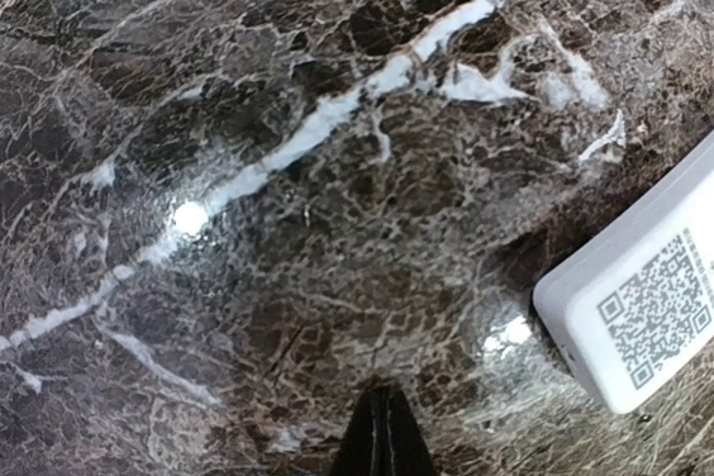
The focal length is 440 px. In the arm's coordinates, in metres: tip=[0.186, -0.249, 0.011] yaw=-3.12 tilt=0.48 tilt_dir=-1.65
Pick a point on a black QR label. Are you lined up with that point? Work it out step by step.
Black QR label: pixel (663, 308)
Where the gripper would land: (382, 402)
Error right in the image ≈ 0.060 m
Error up in the image ≈ 0.024 m
Image right, in the arm's axes = (cos(yaw), sin(yaw)) = (cos(-3.12), sin(-3.12)) = (-1.000, -0.022)
Image up, in the arm's axes = (-sin(yaw), cos(yaw)) = (0.022, -1.000)
Move = error right · image right + error up · image up = 0.060 · (-1.000, -0.022) + 0.024 · (0.022, -1.000) = (-0.059, -0.025) m
Goal = tip + move = (0.186, -0.249) + (-0.059, -0.025) = (0.127, -0.274) m
Distance to move = √((-0.059)² + (-0.025)²) = 0.064 m
Lined up (within 0.02 m)? 0.064 ≥ 0.02, so no
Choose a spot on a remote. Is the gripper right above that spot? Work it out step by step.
Remote: pixel (634, 303)
Where the gripper would land: (382, 402)
Error right in the image ≈ 0.052 m
Error up in the image ≈ 0.026 m
Image right, in the arm's axes = (cos(yaw), sin(yaw)) = (cos(-3.12), sin(-3.12)) = (-1.000, -0.022)
Image up, in the arm's axes = (-sin(yaw), cos(yaw)) = (0.022, -1.000)
Move = error right · image right + error up · image up = 0.052 · (-1.000, -0.022) + 0.026 · (0.022, -1.000) = (-0.051, -0.027) m
Goal = tip + move = (0.186, -0.249) + (-0.051, -0.027) = (0.135, -0.276) m
Distance to move = √((-0.051)² + (-0.027)²) = 0.058 m
Lined up (within 0.02 m)? 0.058 ≥ 0.02, so no
